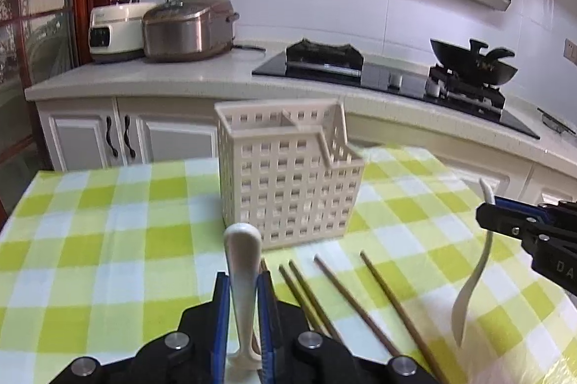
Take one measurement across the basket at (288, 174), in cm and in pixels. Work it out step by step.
Real span ≈ 16.0 cm
Edge pixels: (287, 101), (296, 244)
Span in the image = √((296 − 287)² + (244 − 101)²) = 143 px
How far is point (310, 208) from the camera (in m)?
0.317
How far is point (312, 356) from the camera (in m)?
0.069
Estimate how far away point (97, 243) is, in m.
0.345
